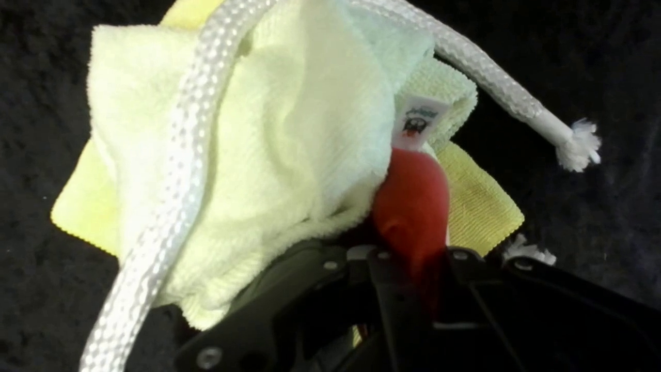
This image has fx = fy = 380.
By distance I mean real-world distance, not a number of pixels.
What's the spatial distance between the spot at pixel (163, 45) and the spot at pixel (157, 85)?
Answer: 0.016 m
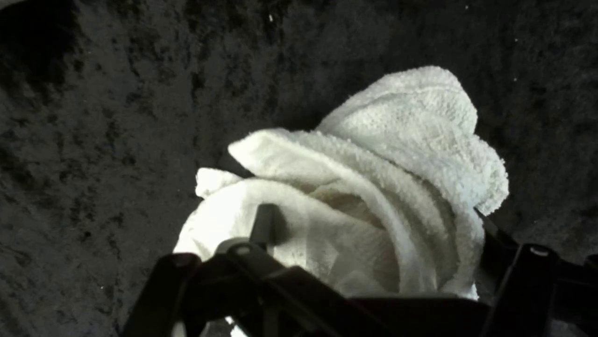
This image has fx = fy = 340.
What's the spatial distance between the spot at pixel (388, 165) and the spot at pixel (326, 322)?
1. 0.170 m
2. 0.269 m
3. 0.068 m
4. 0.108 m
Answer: 3.
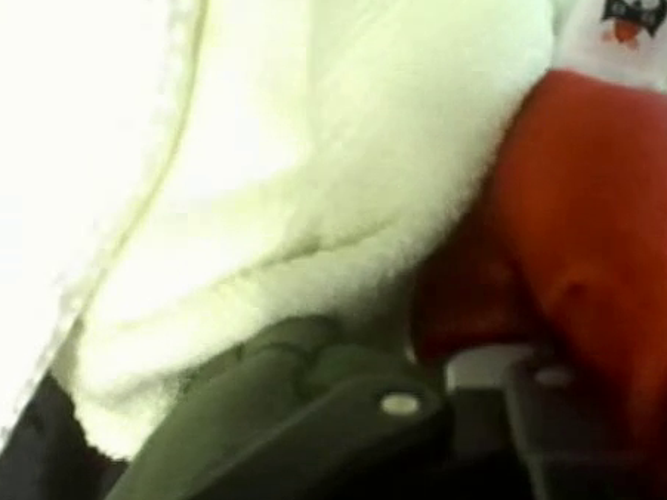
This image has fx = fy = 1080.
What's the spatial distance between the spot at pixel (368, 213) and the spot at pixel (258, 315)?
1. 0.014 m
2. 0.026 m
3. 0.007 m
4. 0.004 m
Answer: 2.
